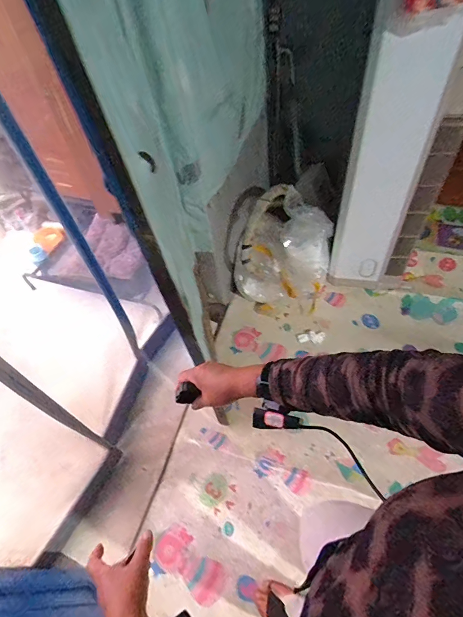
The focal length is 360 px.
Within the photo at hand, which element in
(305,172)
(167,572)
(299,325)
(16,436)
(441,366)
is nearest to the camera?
(441,366)

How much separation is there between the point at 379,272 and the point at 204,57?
119.9cm

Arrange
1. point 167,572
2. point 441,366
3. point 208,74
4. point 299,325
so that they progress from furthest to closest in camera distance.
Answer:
point 299,325
point 167,572
point 208,74
point 441,366

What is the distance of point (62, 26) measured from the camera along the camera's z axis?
1.435 ft

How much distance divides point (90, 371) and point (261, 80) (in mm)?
1366

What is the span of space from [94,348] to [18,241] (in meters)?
1.27

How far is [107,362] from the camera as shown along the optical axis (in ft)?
4.68

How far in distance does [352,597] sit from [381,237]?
63.05 inches

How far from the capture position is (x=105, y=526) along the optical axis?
1.30 meters

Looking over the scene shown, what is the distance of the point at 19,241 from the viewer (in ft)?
7.38

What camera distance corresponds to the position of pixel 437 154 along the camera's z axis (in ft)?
3.94

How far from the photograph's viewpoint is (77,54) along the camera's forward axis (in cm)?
46.1

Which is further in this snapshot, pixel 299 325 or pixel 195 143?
pixel 299 325

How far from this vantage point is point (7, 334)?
166.4 cm

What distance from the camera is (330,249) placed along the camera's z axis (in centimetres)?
166.8

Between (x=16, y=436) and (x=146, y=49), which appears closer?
(x=146, y=49)

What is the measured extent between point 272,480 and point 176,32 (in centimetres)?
143.7

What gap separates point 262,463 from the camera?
1400 mm

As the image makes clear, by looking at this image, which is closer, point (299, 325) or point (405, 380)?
point (405, 380)

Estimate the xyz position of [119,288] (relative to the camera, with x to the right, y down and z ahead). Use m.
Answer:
(-0.540, -0.097, 1.764)

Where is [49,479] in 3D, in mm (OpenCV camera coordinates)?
(-710, 668, 1422)

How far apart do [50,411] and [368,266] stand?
1.47 m

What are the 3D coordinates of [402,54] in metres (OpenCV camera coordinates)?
(0.481, -0.715, 1.027)
